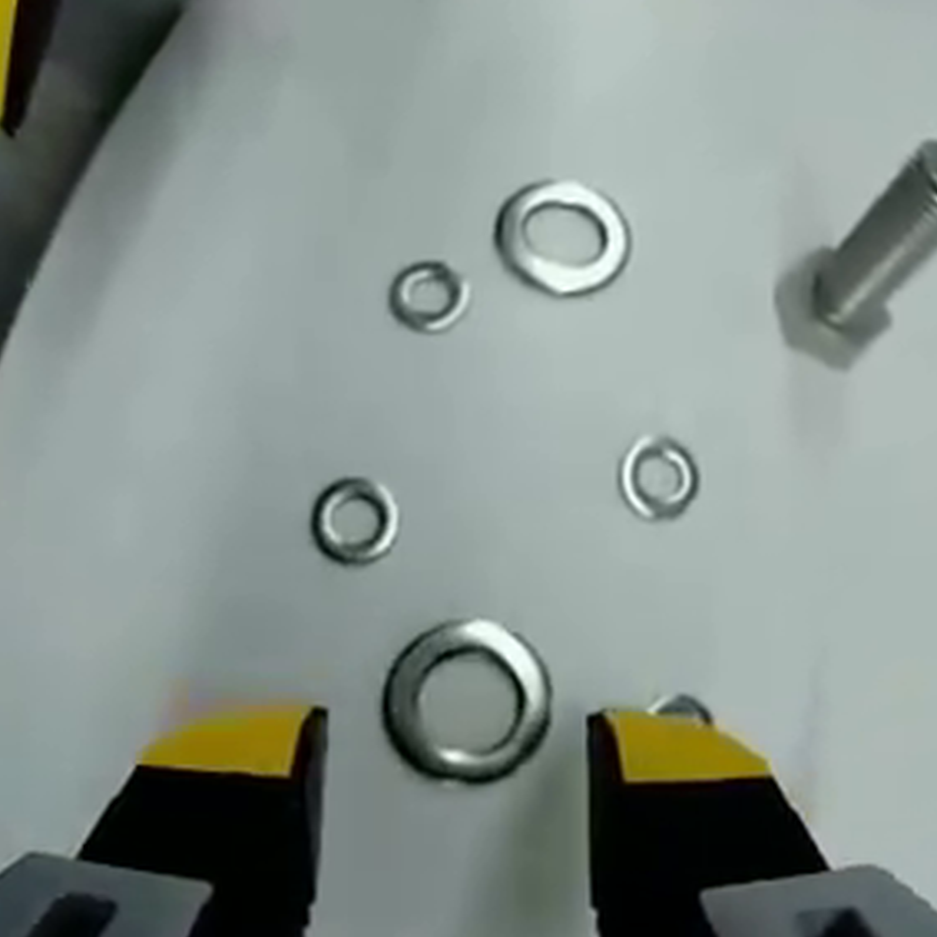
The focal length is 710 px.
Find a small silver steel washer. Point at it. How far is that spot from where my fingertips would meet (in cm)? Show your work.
Where the fingertips would meet: at (444, 732), depth: about 12.5 cm
Small silver steel washer: at (345, 544), depth: about 15.1 cm
Ahead = object depth - fingertip depth = 15.1 - 12.5 = 2.6 cm
Right of the fingertips: about -2.1 cm
Down from the fingertips: about -3.2 cm
Distance = sqrt(ahead^2 + right^2 + down^2) = sqrt(2.6^2 + (-2.1)^2 + (-3.2)^2) = 4.6 cm
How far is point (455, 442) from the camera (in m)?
0.160
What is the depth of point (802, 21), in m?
0.221
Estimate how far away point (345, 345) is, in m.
0.169
